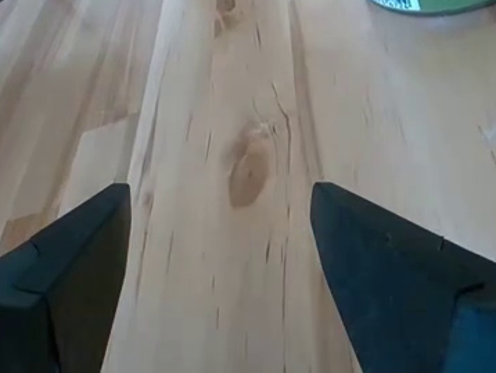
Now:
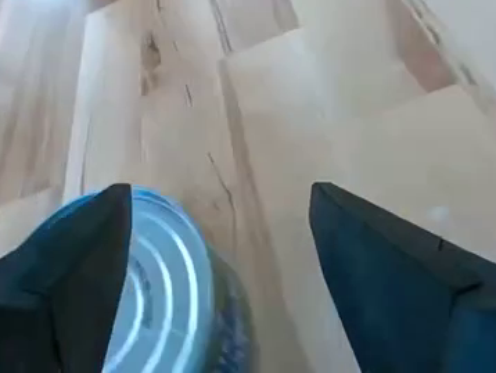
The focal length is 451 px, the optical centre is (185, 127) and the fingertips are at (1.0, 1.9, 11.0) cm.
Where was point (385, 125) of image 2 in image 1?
[451, 53]
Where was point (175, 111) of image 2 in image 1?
[244, 48]
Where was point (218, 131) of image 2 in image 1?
[282, 63]
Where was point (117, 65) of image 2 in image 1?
[193, 11]
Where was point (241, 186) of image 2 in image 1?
[299, 111]
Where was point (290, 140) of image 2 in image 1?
[350, 70]
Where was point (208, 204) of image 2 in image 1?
[267, 127]
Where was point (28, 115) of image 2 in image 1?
[113, 57]
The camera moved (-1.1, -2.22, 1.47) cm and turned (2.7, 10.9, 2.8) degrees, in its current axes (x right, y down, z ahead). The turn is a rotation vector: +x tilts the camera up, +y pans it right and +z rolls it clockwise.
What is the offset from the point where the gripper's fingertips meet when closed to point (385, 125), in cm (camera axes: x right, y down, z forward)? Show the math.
Match in image 1: (451, 53)
Lens distortion: small
Without the rotation = (451, 53) rotated by (-2.7, -10.9, -2.8) degrees = (342, 70)
Disparity in y = 70 - 125 = -55 px
Pixels from centre = 70 - 127 = -57 px
Depth = (focal length · move down - pixels from centre · move ahead) / disparity = (451 · (-2.22) - (-57) · 1.47) / (-55) = (-1001.22 - (-83.79)) / (-55) = -917.43 / (-55) = 16.7 cm
Right of the camera = (x - centre x) · depth / focal length = (385 - 185) · 16.7 / 451 = 7.4 cm
Down from the camera = (y - centre y) · depth / focal length = (125 - 127) · 16.7 / 451 = -0.1 cm
From the fingertips = (right, down, depth) - fingertips = (7.4, -0.1, 16.7) - (1.0, 1.9, 11.0) = (6.4, -2.0, 5.7) cm
Between the fingers? no
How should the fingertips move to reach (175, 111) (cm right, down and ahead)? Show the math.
Match in image 1: (244, 48)
Lens distortion: small
Without the rotation = (244, 48) rotated by (-2.7, -10.9, -2.8) degrees = (154, 70)
Disparity in y = 70 - 111 = -41 px
Pixels from centre = 70 - 127 = -57 px
Depth = (focal length · move down - pixels from centre · move ahead) / disparity = (451 · (-2.22) - (-57) · 1.47) / (-41) = (-1001.22 - (-83.79)) / (-41) = -917.43 / (-41) = 22.4 cm
Right of the camera = (x - centre x) · depth / focal length = (175 - 185) · 22.4 / 451 = -0.5 cm
Down from the camera = (y - centre y) · depth / focal length = (111 - 127) · 22.4 / 451 = -0.8 cm
From the fingertips = (right, down, depth) - fingertips = (-0.5, -0.8, 22.4) - (1.0, 1.9, 11.0) = (-1.5, -2.7, 11.4) cm
Between the fingers? no
